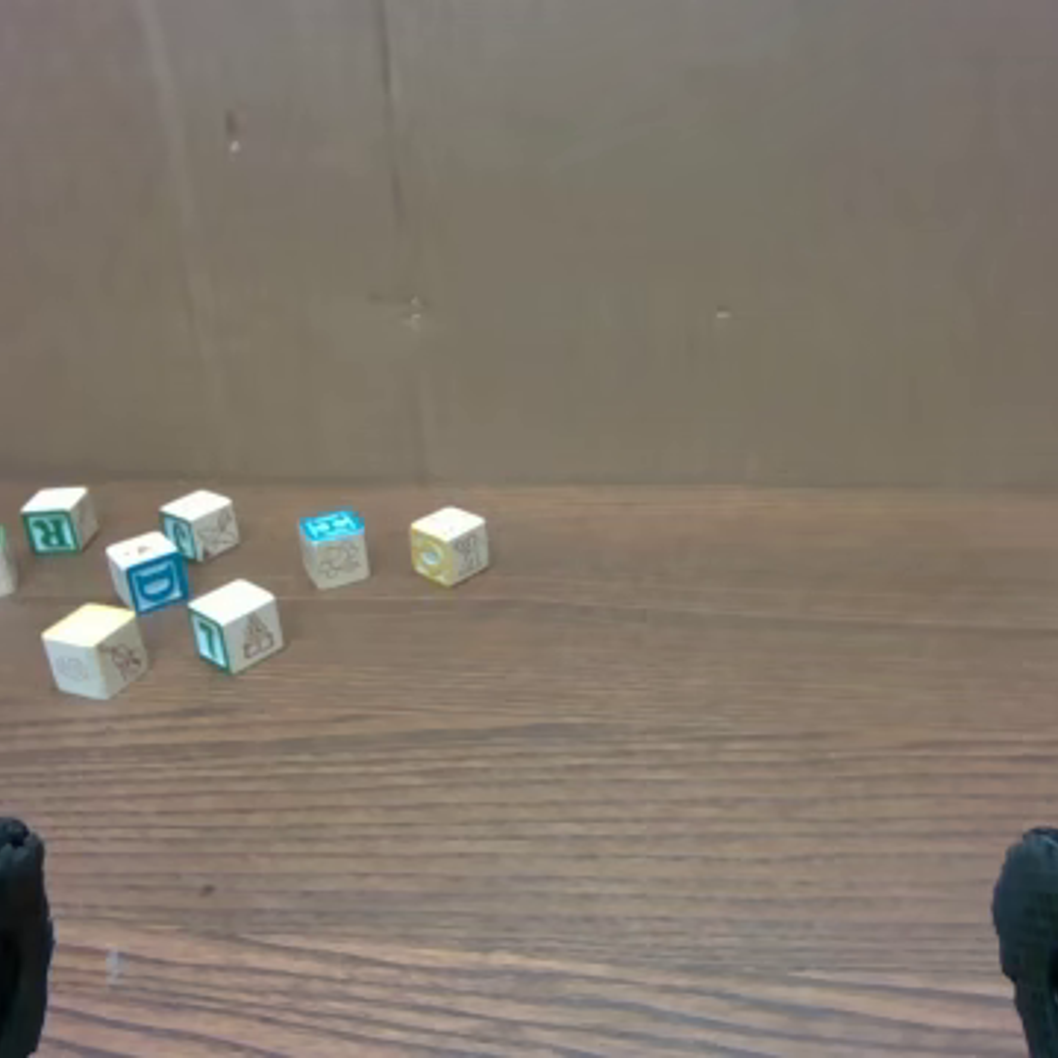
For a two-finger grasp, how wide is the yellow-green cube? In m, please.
0.044 metres
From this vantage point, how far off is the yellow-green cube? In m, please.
0.430 metres
